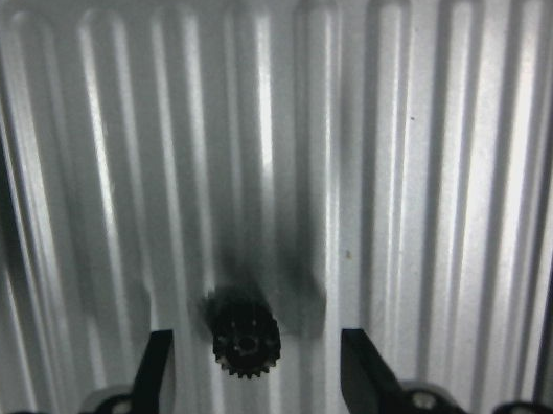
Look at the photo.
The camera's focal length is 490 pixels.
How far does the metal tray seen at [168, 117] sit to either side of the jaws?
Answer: About 2.7 centimeters left.
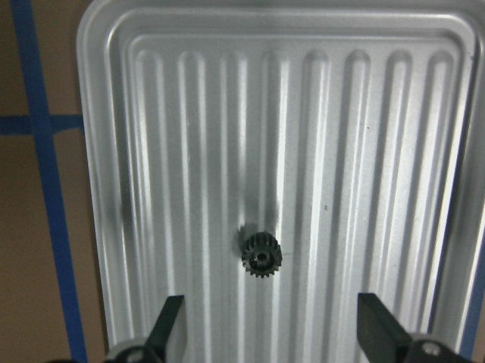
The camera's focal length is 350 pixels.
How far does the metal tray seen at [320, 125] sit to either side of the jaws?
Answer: About 2.7 centimeters right.
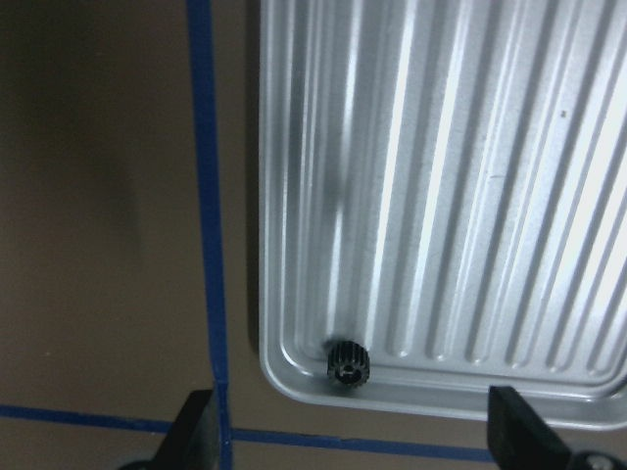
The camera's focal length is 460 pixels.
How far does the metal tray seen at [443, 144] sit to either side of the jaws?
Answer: About 4.1 centimeters right.
